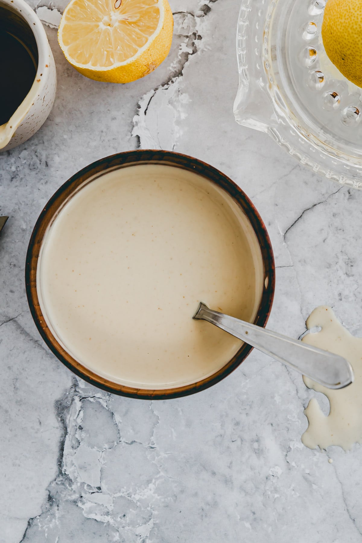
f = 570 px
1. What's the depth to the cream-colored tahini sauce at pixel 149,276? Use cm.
33.2
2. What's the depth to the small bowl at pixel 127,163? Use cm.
32.1
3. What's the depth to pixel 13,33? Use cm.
34.5
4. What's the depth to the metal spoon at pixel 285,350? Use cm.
26.2
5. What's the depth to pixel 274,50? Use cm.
34.4
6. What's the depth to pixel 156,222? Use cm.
33.1
